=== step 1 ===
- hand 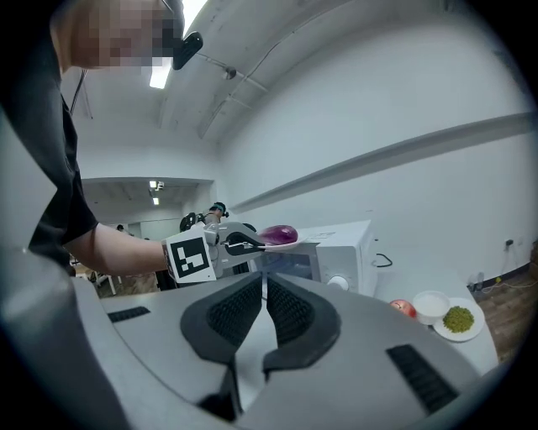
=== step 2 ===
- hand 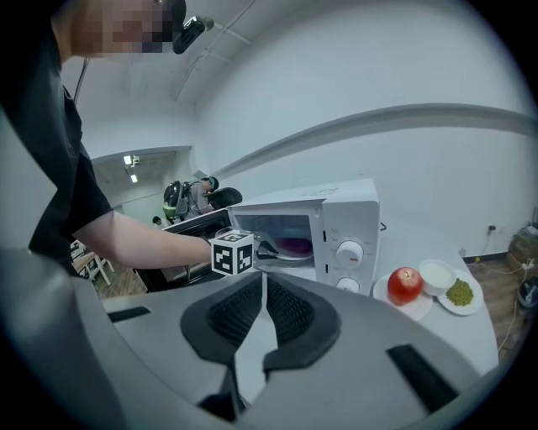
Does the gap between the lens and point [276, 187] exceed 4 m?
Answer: No.
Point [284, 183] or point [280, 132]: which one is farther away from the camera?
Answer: Point [284, 183].
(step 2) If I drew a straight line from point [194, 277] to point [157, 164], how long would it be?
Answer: Around 5.82 m.
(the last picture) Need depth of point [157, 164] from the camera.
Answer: Around 3.94 m.
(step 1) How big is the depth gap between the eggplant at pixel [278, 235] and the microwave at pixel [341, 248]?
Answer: Around 0.08 m.
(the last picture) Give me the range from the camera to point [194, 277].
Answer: Around 0.37 m.
